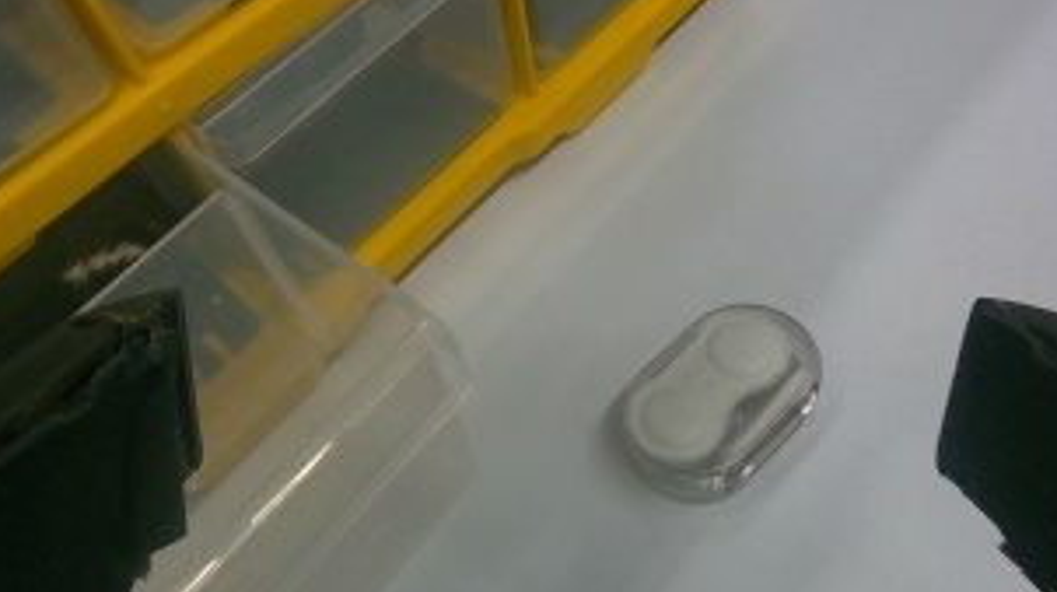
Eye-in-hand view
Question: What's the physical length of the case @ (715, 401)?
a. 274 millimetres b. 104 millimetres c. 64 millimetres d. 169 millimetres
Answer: c.

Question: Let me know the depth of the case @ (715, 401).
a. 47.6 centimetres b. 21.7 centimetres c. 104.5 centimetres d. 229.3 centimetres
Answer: b.

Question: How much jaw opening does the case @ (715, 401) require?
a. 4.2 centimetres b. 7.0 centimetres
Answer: a.

